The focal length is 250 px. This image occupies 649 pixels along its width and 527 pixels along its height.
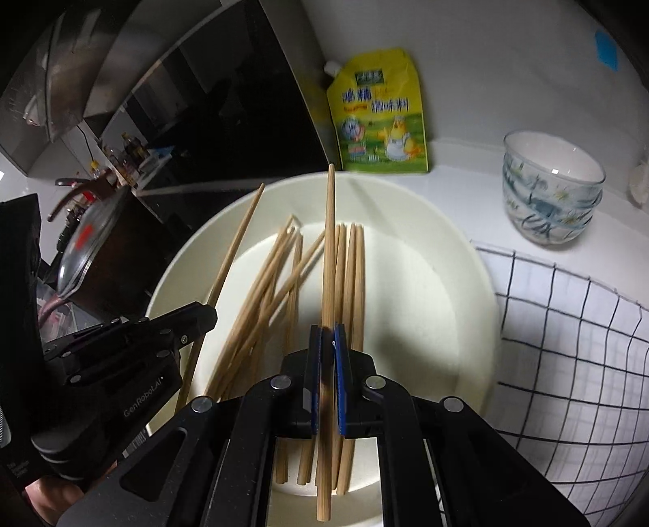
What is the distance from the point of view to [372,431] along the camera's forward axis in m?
0.067

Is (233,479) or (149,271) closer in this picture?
(233,479)

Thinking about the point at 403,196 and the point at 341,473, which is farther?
the point at 403,196

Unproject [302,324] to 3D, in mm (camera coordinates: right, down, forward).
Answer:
(-21, 42, 214)

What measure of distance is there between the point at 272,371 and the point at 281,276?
0.096 meters

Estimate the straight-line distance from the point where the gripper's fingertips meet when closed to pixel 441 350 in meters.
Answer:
0.096

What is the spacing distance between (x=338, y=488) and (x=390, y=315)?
143mm

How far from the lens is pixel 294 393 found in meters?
0.076

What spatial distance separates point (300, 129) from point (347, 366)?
0.978 feet

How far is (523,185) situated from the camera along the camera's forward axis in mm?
162

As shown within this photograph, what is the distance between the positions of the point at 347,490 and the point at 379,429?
0.408 feet

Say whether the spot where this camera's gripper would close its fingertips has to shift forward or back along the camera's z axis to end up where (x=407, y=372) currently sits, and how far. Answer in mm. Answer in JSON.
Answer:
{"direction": "forward", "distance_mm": 39}

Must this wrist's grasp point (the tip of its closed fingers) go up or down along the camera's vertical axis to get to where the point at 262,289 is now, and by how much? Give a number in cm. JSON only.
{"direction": "up", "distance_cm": 2.4}

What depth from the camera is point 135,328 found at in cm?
11.0

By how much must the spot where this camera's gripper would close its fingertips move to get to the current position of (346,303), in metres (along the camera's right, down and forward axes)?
(0.016, -0.014, 0.079)

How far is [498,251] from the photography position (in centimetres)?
19.7

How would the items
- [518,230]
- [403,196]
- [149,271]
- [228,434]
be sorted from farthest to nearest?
[149,271] → [518,230] → [403,196] → [228,434]

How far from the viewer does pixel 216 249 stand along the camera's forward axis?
0.859 feet

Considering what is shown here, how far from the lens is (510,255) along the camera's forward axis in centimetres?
19.0

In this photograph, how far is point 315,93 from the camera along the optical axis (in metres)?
0.254

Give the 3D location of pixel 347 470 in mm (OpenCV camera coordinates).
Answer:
(15, 138, 138)

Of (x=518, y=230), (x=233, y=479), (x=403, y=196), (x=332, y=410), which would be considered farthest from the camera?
(x=518, y=230)

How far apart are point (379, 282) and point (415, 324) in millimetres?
49

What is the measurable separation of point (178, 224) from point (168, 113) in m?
0.232

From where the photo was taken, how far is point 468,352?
14.4 centimetres

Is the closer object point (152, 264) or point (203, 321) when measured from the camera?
point (203, 321)

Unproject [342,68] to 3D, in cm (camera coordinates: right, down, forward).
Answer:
(2.1, -27.1, 24.0)
